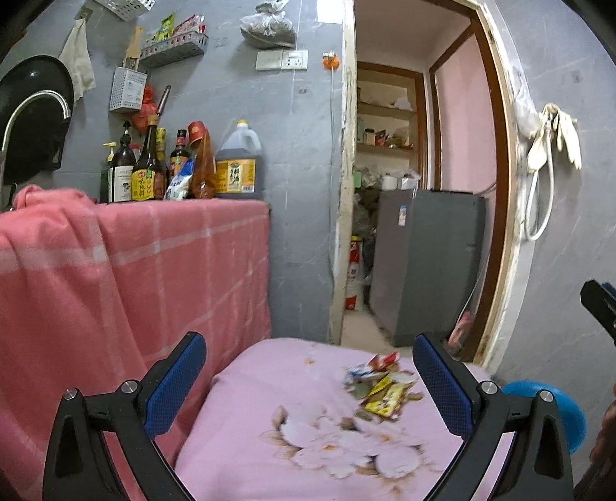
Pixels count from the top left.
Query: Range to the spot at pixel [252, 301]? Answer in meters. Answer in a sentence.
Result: From where the picture was taken, the spot at pixel [252, 301] is about 0.530m away.
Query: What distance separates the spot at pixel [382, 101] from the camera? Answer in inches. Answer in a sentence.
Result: Looking through the camera, the spot at pixel [382, 101] is about 73.2in away.
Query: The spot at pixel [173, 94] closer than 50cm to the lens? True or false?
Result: False.
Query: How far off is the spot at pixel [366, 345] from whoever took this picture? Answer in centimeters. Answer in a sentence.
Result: The spot at pixel [366, 345] sits 127.2cm from the camera.
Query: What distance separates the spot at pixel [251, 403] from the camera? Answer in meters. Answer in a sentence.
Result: From the lens, the spot at pixel [251, 403] is about 0.247m away.
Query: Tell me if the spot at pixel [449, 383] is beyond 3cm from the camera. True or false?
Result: True.
